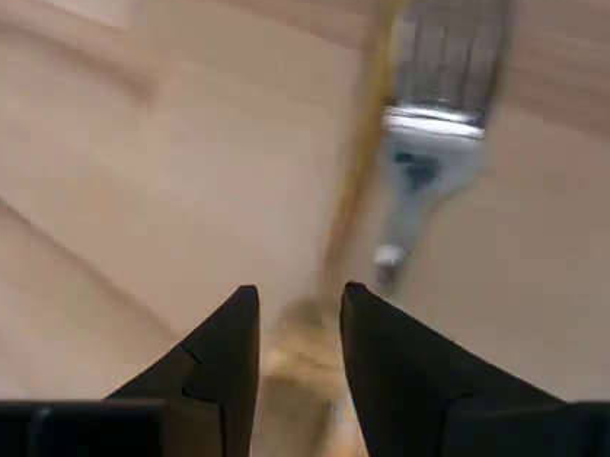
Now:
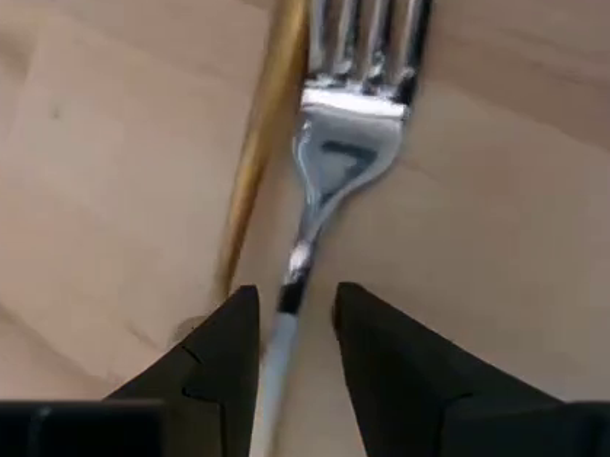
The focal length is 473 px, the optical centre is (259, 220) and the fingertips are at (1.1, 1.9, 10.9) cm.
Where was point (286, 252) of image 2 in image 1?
[377, 247]
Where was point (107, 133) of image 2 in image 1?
[222, 154]
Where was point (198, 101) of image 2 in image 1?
[301, 126]
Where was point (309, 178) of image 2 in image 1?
[397, 187]
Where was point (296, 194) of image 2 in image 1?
[388, 199]
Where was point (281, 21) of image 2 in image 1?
[373, 60]
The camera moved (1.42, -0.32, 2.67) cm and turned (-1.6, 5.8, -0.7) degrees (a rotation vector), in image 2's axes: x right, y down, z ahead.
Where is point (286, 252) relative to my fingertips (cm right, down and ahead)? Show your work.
Match in image 1: (377, 247)
Lens distortion: small
Corrected for the turn = (377, 247) rotated by (1.6, -5.8, 0.7) degrees = (327, 234)
Disparity in x = 327 - 286 = 41 px
Pixels from centre = 327 - 259 = 68 px
Depth = (focal length * move right - pixels from centre * move ahead) / disparity = (473 * 1.42 - 68 * 2.67) / 41 = (671.66 - 181.56) / 41 = 490.1 / 41 = 12.0 cm
Right of the camera = (x - centre x) * depth / focal length = (286 - 259) * 12.0 / 473 = 0.7 cm
Down from the camera = (y - centre y) * depth / focal length = (252 - 220) * 12.0 / 473 = 0.8 cm
From the fingertips = (right, down, depth) - fingertips = (0.7, 0.8, 12.0) - (1.1, 1.9, 10.9) = (-0.4, -1.1, 1.1) cm
Between the fingers? maybe
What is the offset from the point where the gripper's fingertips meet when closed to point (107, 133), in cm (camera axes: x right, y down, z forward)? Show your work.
Match in image 1: (222, 154)
Lens distortion: small
Corrected for the turn = (222, 154) rotated by (1.6, -5.8, 0.7) degrees = (174, 139)
Disparity in x = 174 - 107 = 67 px
Pixels from centre = 174 - 259 = -85 px
Depth = (focal length * move right - pixels from centre * move ahead) / disparity = (473 * 1.42 - (-85) * 2.67) / 67 = (671.66 - (-226.95)) / 67 = 898.61 / 67 = 13.4 cm
Right of the camera = (x - centre x) * depth / focal length = (107 - 259) * 13.4 / 473 = -4.3 cm
Down from the camera = (y - centre y) * depth / focal length = (133 - 220) * 13.4 / 473 = -2.5 cm
From the fingertips = (right, down, depth) - fingertips = (-4.3, -2.5, 13.4) - (1.1, 1.9, 10.9) = (-5.4, -4.4, 2.5) cm
Between the fingers? no
